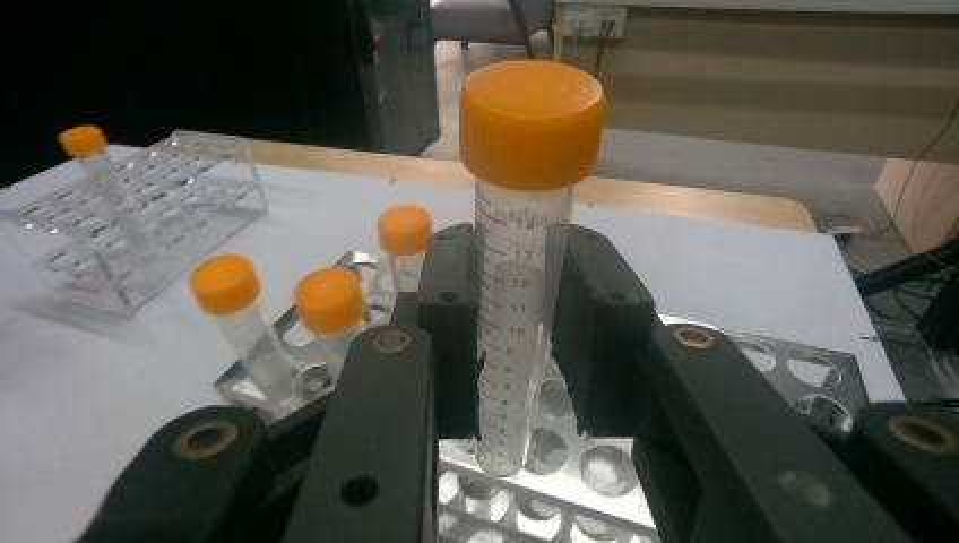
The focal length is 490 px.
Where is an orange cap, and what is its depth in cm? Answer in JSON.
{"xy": [329, 295], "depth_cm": 15.0}
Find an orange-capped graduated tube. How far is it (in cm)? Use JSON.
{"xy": [225, 283], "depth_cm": 16.3}
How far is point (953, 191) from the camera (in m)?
1.28
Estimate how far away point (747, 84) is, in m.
1.32
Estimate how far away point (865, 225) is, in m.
1.65
